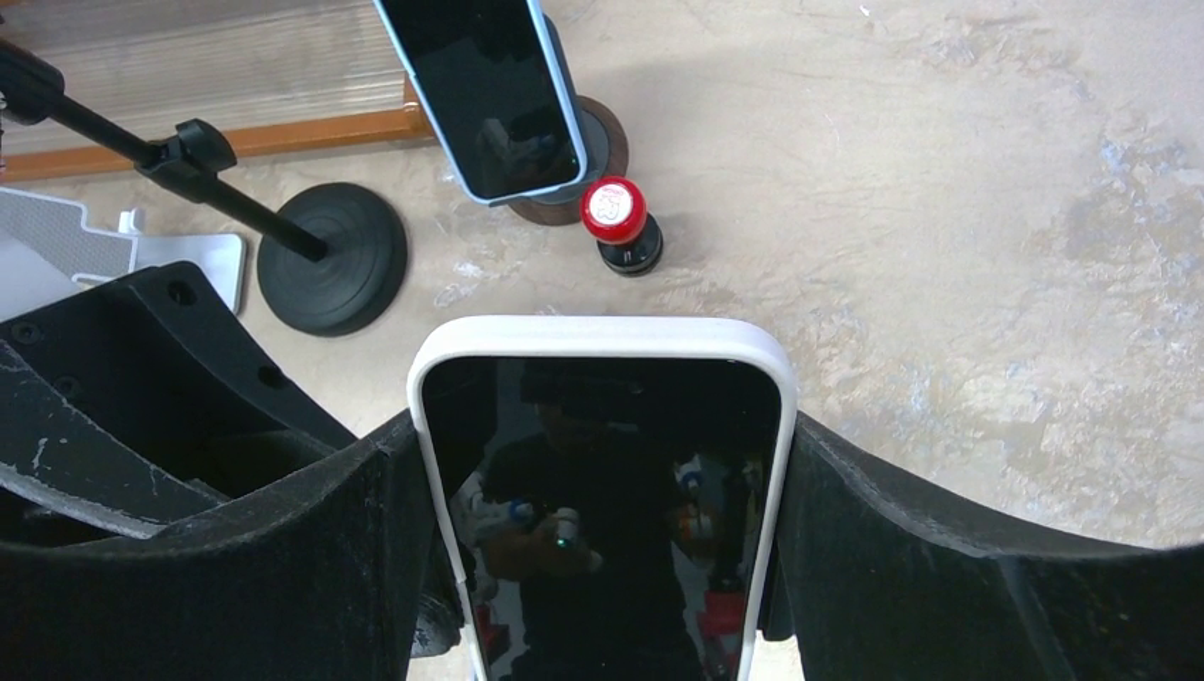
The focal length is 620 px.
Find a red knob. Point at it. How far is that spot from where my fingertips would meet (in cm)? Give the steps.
Where the fingertips would meet: pixel (607, 413), depth ≈ 15.0 cm
Red knob: pixel (612, 202), depth ≈ 33.0 cm
Forward = object depth − fingertip depth = 33.0 − 15.0 = 18.0 cm
Right of the fingertips ≈ 0.1 cm
Down from the fingertips ≈ -9.5 cm
Distance = √(forward² + right² + down²) = √(18.0² + 0.1² + (-9.5)²) = 20.4 cm
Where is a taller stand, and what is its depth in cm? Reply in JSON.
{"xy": [332, 248], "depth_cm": 42.3}
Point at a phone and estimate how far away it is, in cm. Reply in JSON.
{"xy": [474, 46], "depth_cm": 30.7}
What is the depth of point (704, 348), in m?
0.109
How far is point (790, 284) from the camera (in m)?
0.381
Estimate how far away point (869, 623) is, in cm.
8.6
